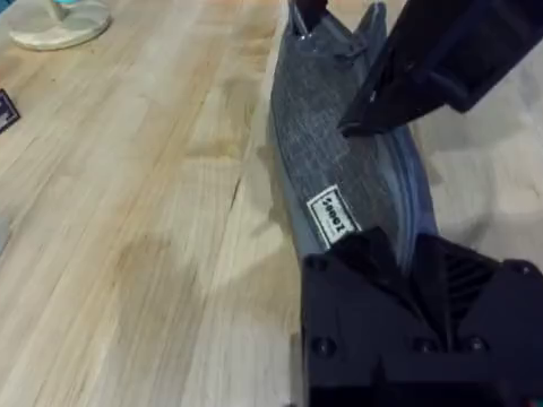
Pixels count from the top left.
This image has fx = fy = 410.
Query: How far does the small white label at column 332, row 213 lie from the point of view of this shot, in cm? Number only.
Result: 22.5
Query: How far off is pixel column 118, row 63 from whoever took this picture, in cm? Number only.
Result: 40.9
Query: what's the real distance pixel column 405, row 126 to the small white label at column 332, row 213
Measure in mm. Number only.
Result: 60
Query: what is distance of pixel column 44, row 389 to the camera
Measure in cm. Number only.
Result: 21.1
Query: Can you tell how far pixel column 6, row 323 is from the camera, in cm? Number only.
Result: 23.5
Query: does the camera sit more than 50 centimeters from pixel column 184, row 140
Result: Nope
